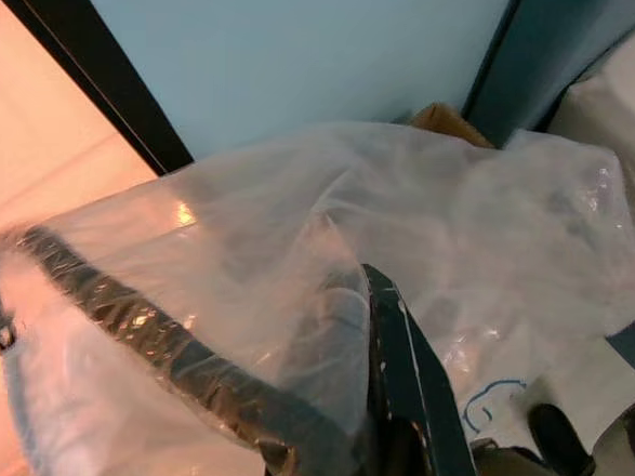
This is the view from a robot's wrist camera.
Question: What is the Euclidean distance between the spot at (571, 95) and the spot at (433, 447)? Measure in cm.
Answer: 67.6

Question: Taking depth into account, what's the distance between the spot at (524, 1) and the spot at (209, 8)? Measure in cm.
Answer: 40.0

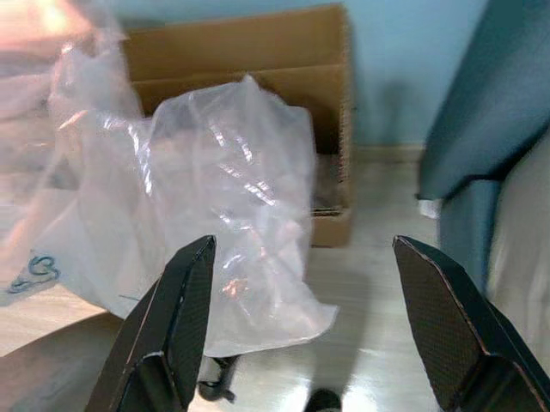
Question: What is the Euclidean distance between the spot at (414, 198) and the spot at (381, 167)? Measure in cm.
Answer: 10.0

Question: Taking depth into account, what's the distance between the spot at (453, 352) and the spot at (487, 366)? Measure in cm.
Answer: 1.0

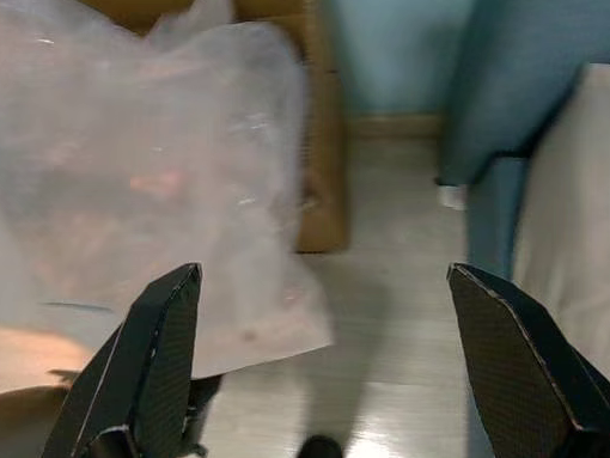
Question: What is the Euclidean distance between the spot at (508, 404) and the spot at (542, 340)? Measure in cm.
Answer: 1.4

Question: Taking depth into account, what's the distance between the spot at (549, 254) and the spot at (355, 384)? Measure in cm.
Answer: 36.5

